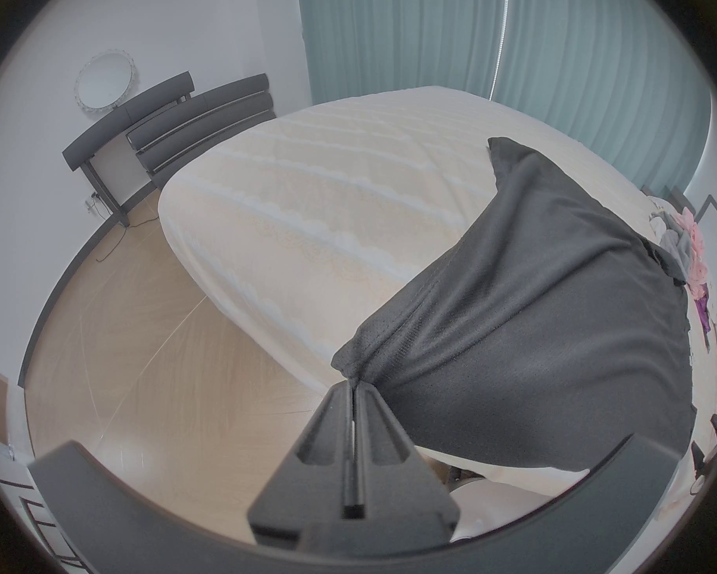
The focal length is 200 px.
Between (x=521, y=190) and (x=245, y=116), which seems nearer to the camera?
(x=521, y=190)

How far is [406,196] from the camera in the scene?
0.180 meters

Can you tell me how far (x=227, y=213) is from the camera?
0.595 feet

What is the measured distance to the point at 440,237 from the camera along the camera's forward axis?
0.503ft

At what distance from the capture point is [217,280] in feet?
0.658

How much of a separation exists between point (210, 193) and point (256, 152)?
0.104 m

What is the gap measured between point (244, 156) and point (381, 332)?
0.316 m

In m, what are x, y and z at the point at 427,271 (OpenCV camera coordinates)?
(0.047, -0.011, 0.134)

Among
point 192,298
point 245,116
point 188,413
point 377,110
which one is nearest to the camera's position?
point 377,110

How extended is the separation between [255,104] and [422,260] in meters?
2.068

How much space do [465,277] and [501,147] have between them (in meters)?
0.280

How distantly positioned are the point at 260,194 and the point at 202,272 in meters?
0.131

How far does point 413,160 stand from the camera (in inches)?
8.68

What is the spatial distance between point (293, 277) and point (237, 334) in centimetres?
54.2

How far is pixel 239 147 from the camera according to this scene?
0.266 m

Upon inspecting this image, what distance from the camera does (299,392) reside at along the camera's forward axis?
47.2 centimetres

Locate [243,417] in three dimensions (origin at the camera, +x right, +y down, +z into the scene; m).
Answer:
(-0.298, 0.344, 0.429)

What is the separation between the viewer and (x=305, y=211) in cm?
17.1

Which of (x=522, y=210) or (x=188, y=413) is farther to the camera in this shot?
(x=188, y=413)

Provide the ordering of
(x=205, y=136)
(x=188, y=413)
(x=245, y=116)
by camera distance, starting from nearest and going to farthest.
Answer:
(x=188, y=413) < (x=205, y=136) < (x=245, y=116)

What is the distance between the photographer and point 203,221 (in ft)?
0.610

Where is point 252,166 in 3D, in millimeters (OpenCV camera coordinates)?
(-140, -160, 225)

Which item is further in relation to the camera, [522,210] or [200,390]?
[200,390]
